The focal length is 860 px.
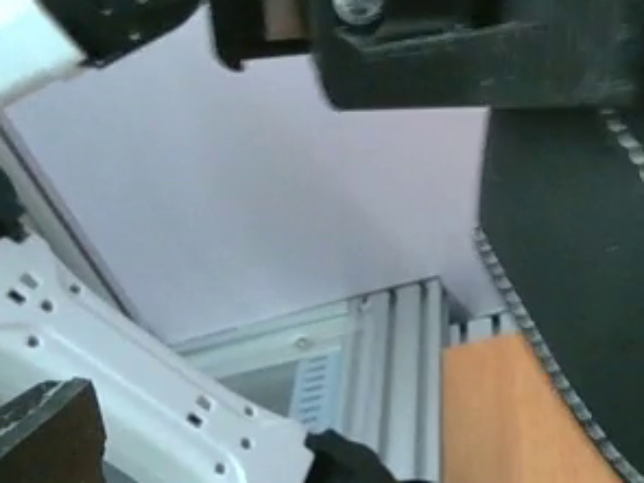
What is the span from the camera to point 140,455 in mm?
445

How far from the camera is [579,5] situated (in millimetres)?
77

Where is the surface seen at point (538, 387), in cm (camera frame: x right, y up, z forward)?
(16.4, -11.0, 65.3)

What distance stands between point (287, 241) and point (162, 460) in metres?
0.35

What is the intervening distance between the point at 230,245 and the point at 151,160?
0.11 metres

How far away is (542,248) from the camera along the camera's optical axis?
112 mm

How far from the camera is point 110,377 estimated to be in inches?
17.24

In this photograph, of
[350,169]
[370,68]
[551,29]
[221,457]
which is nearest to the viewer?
[551,29]

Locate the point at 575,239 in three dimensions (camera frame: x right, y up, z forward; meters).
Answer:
(0.031, 0.000, 0.102)

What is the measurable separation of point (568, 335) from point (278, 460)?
37.7 cm

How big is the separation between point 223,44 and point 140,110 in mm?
575

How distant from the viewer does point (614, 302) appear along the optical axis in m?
0.10

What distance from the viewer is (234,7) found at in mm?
152

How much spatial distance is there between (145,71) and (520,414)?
389 millimetres

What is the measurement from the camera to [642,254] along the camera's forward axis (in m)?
0.09

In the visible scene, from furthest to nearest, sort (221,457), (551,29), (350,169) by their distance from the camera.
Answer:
(350,169) > (221,457) > (551,29)

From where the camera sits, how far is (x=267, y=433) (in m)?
0.47

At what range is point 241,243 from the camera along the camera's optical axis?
0.79 m

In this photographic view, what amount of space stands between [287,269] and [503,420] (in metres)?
0.25

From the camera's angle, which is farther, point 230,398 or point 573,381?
point 230,398

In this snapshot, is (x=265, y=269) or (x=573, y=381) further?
(x=265, y=269)

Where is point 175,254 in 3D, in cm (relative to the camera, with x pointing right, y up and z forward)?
(-12.8, -0.9, 80.3)

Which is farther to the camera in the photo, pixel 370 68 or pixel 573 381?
pixel 370 68
